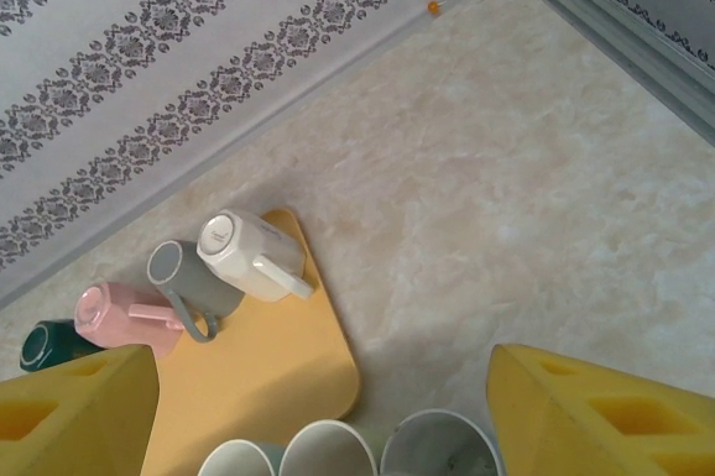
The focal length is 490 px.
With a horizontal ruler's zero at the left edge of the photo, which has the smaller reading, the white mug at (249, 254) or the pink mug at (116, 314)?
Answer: The pink mug
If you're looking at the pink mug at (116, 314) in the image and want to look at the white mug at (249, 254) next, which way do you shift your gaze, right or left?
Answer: Right
